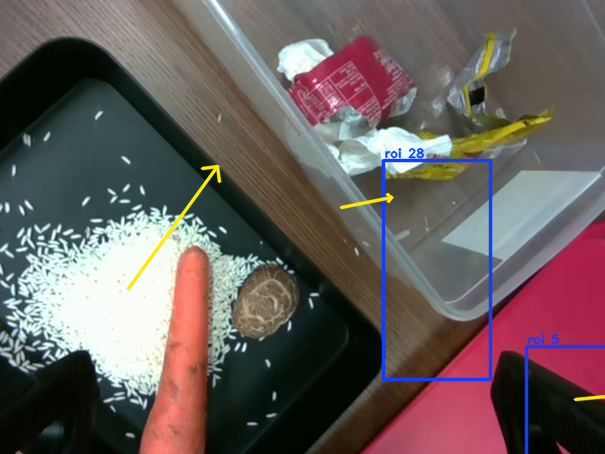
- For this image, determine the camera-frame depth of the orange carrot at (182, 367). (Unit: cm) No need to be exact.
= 24
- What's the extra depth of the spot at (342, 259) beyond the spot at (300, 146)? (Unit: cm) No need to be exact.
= 5
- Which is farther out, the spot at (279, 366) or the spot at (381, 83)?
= spot at (279, 366)
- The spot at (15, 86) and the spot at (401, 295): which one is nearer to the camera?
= spot at (15, 86)
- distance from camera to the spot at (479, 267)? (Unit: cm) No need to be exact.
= 24
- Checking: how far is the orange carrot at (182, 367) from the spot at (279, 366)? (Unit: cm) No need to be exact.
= 7
